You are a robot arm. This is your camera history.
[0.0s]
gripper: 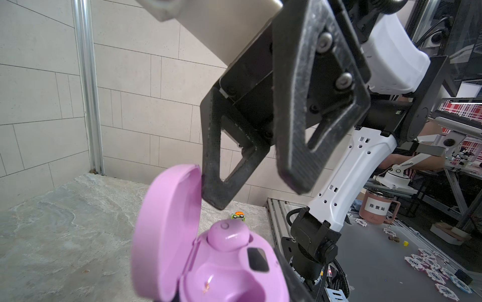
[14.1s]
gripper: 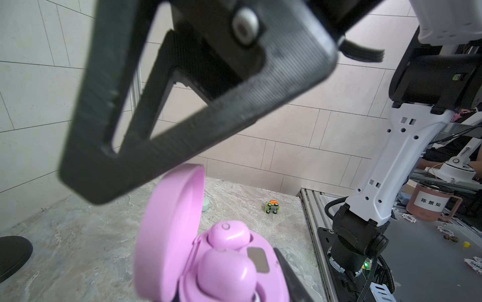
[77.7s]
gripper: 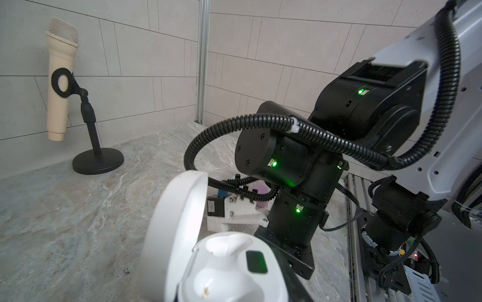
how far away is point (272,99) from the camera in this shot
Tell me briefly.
I'd say 70.4 centimetres.
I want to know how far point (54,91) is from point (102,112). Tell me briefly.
My estimate is 18.6 centimetres.
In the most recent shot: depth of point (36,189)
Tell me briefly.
Somewhere near 36.9 centimetres.
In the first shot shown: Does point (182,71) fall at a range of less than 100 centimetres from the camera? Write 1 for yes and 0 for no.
1
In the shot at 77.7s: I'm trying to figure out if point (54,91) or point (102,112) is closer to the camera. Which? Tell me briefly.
Point (54,91) is nearer the lens.
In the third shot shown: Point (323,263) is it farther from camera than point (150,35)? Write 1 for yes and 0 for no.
0
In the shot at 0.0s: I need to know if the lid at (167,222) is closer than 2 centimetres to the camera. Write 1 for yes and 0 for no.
0
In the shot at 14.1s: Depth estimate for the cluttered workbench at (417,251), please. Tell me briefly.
The camera is 47.4 centimetres from the cluttered workbench at (417,251).
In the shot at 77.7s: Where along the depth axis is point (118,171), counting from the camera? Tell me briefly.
46.1 centimetres.
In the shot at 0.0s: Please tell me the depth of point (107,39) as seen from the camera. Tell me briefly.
Roughly 57.0 centimetres from the viewpoint.
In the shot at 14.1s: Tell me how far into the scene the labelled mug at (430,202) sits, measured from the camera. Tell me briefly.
Approximately 58.2 centimetres.
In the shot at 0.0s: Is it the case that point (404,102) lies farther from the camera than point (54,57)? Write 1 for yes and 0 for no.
0
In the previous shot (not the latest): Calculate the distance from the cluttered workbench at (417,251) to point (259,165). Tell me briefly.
Roughly 52.0 centimetres in a straight line.
